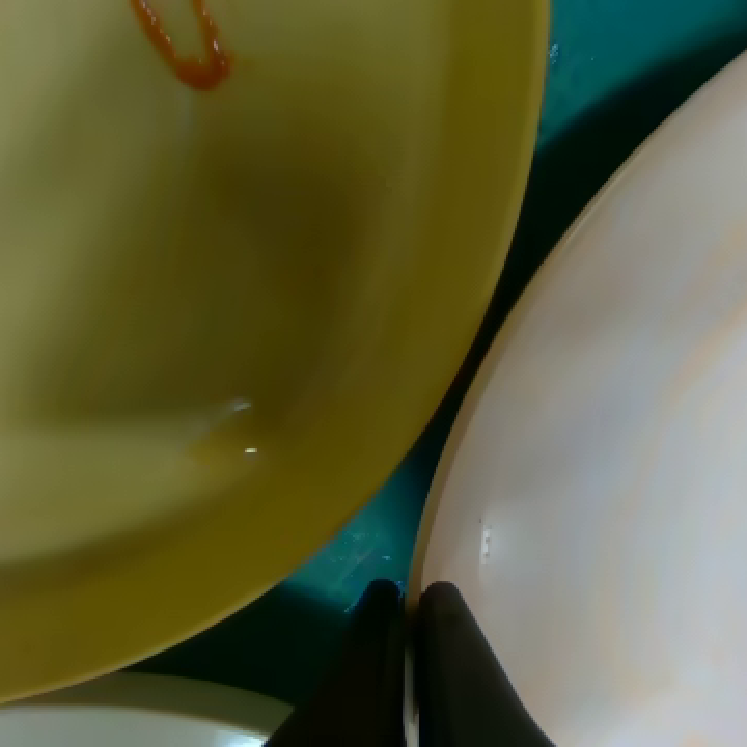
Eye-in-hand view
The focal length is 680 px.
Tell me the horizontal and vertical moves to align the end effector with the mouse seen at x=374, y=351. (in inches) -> This image doesn't seem to have a mouse in it.
